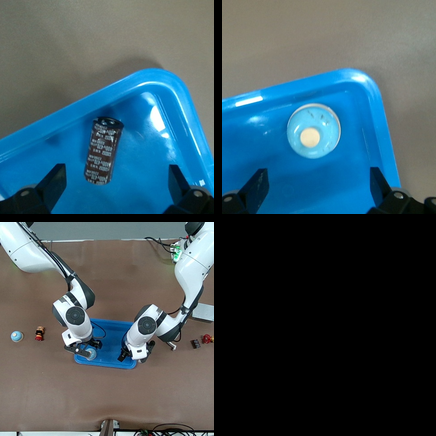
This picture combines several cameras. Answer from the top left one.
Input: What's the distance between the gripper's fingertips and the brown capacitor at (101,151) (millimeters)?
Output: I estimate 26 mm.
